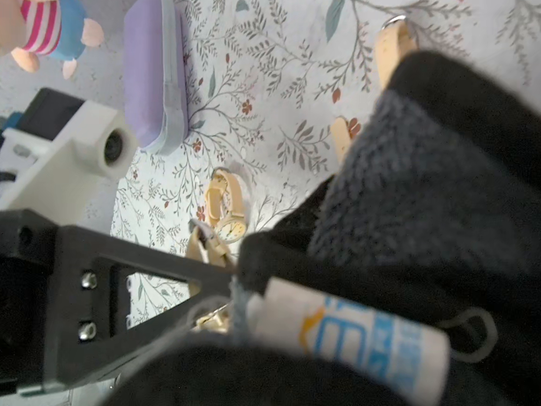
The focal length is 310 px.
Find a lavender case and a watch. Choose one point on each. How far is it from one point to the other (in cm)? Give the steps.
Lavender case: at (156, 118), depth ≈ 34.9 cm
Watch: at (225, 213), depth ≈ 32.0 cm
Difference across the image ≈ 13.1 cm
Depth difference = 34.9 − 32.0 = 2.9 cm
Total distance = √(difference across the image² + depth difference²) = √(13.1² + 2.9²) = 13.4 cm
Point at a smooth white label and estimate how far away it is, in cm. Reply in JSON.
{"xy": [362, 334], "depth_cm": 5.9}
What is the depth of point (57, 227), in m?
0.138
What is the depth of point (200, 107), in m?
0.369
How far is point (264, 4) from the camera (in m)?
0.301
